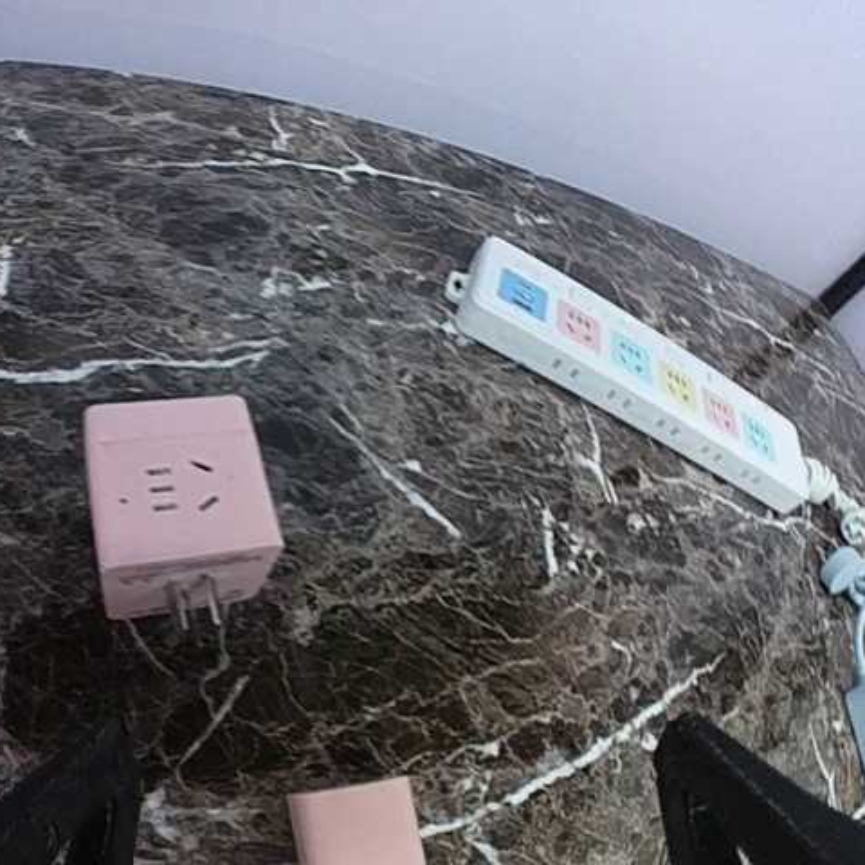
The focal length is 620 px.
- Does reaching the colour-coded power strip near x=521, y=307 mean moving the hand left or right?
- right
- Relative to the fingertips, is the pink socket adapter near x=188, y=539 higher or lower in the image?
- In the image, the pink socket adapter near x=188, y=539 appears higher than the fingertips.
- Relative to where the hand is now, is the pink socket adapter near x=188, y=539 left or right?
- Left, as far as I can tell.
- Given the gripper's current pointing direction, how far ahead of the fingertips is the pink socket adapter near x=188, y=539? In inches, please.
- Something like 3.5 inches.
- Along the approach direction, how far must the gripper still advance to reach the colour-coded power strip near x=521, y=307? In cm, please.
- 29.9 centimetres ahead.
